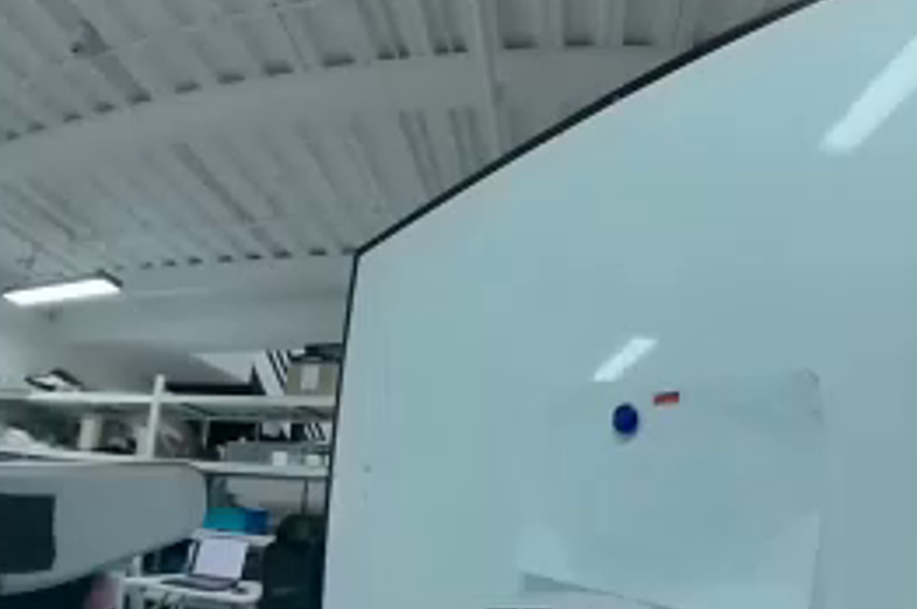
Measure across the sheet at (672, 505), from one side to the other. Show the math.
Actual size ≈ 20.3 cm
Opposite edges: (661, 608), (687, 382)
Size in pixels = sqrt((687 - 661)^2 + (608 - 382)^2) = 227 px
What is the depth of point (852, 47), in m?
0.407
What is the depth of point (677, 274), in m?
0.500
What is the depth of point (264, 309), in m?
3.657
